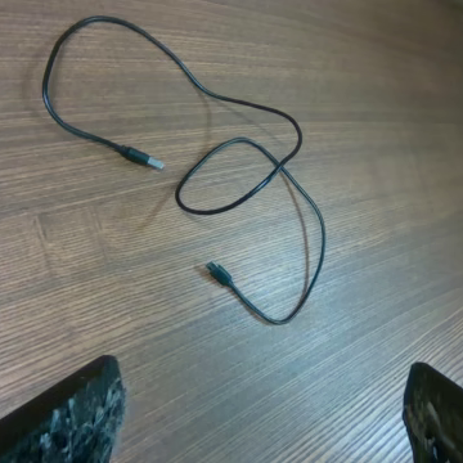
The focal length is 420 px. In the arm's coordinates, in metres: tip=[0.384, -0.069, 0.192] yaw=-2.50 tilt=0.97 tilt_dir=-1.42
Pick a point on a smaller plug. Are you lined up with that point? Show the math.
Smaller plug: at (219, 272)
Spot straight below the gripper: (76, 382)
Error right in the picture ≈ 0.093 m
Error up in the picture ≈ 0.085 m
Picture right, in the arm's axes = (cos(yaw), sin(yaw)) = (cos(-2.50), sin(-2.50)) = (-0.801, -0.598)
Picture up, in the arm's axes = (-sin(yaw), cos(yaw)) = (0.598, -0.801)
Move = error right * picture right + error up * picture up = 0.093 * (-0.801, -0.598) + 0.085 * (0.598, -0.801) = (-0.024, -0.124) m
Goal = tip + move = (0.384, -0.069) + (-0.024, -0.124) = (0.360, -0.193) m
Distance to move = sqrt((-0.024)^2 + (-0.124)^2) = 0.126 m
Lined up (within 0.02 m)? 0.126 >= 0.02, so no
